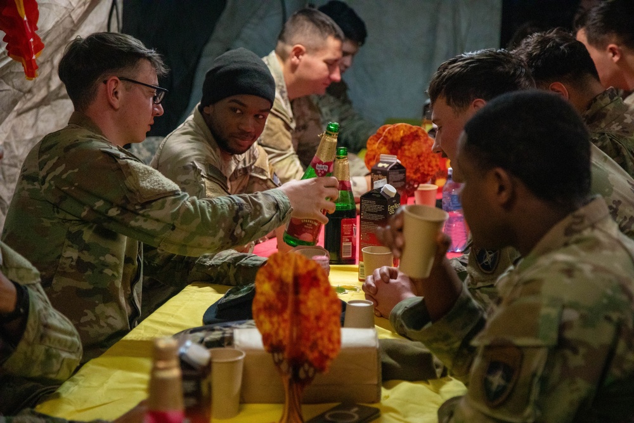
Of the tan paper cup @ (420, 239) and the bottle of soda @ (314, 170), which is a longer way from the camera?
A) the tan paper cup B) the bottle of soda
B)
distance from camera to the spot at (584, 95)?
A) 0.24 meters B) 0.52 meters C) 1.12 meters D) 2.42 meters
D)
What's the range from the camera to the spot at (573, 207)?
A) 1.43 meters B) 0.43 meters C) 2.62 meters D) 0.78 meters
A)
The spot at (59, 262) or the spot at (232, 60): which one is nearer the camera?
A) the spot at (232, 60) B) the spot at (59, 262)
B)
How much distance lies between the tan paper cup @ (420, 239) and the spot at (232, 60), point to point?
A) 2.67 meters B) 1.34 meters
B)
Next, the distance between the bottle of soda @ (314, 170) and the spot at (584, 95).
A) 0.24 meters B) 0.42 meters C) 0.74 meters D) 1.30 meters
C)
